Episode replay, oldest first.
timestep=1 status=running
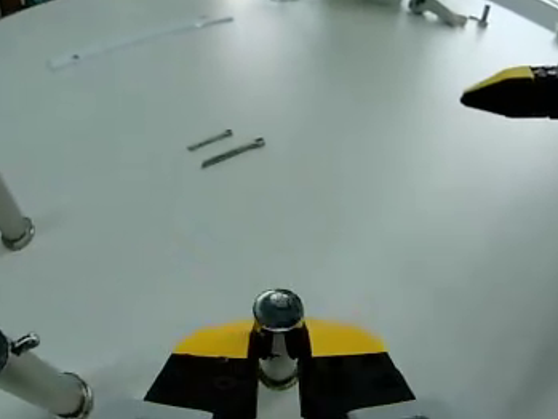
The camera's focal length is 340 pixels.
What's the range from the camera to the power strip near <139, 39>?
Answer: 401 mm
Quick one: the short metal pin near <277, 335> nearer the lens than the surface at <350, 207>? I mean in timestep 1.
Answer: Yes
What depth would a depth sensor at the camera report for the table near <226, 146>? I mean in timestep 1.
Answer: 251 mm
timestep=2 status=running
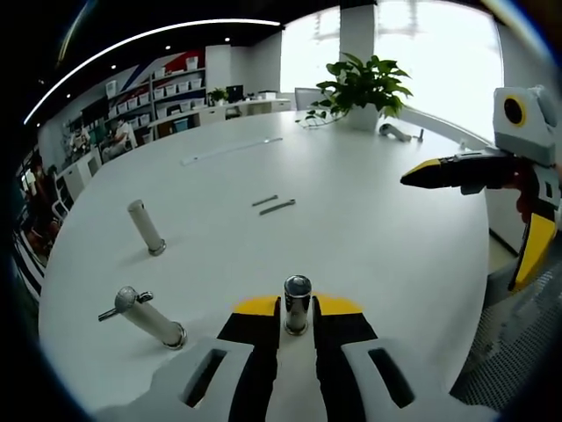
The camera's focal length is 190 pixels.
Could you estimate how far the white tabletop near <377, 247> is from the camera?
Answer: 190 mm
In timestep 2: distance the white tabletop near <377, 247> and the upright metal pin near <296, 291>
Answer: 139 mm
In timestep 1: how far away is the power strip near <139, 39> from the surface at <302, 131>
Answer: 303 mm
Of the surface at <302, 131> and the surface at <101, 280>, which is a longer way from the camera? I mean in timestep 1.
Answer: The surface at <302, 131>
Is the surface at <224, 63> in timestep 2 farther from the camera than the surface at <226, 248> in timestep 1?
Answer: Yes
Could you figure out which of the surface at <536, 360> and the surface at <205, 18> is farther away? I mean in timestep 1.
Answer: The surface at <205, 18>
